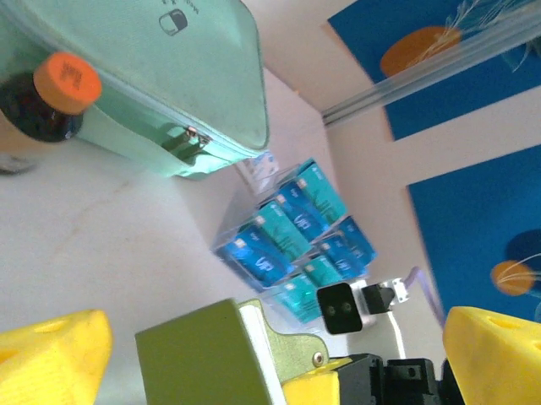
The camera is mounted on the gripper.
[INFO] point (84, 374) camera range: 84 mm
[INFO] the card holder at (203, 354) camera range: 157 mm
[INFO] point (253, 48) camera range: 393 mm
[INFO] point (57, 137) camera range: 196 mm
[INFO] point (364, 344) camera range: 269 mm
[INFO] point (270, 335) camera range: 215 mm
